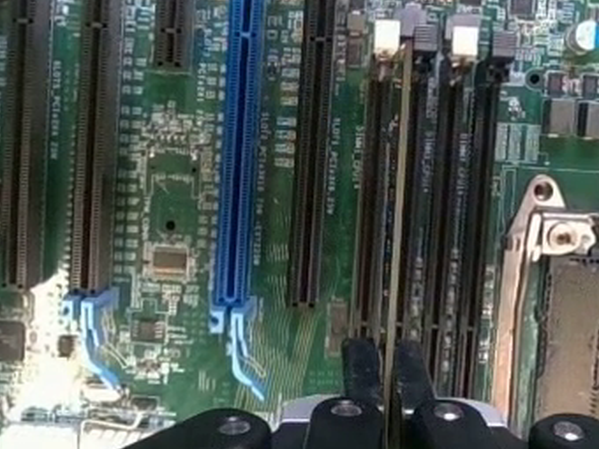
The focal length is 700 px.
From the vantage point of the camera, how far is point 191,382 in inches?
8.19

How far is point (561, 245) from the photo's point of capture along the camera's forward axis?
19.6cm

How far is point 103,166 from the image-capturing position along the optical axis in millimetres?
192

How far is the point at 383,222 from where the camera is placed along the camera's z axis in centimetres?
19.8

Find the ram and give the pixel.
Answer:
(399, 194)

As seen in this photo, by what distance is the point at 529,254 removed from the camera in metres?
0.20

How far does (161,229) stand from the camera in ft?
0.66

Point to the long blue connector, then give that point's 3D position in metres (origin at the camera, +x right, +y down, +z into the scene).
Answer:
(238, 145), at (-0.017, -0.022, 0.192)

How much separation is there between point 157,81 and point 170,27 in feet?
0.06

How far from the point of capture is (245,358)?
0.20 metres

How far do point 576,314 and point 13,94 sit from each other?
0.17 metres

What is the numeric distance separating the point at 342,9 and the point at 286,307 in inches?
3.38

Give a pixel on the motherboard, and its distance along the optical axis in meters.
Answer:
[168, 194], 0.201 meters

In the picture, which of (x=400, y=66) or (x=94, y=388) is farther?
(x=94, y=388)

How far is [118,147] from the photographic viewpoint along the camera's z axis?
0.20 m

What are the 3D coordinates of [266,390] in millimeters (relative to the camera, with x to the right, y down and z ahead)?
(-9, 48, 208)

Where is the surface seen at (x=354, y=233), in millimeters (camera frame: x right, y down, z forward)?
(16, 2, 201)

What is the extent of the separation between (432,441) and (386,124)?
0.11 metres
